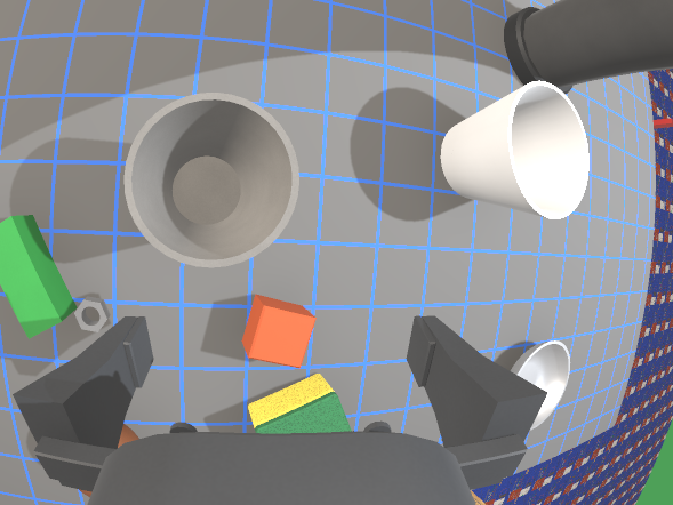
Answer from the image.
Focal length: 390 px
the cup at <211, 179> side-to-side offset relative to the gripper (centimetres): 4.1 to the left
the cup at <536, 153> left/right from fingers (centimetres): 19.2 to the right
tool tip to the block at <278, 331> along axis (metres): 0.087
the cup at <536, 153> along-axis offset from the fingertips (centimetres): 14.9
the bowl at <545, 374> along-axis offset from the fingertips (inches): 5.7
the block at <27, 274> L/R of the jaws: left
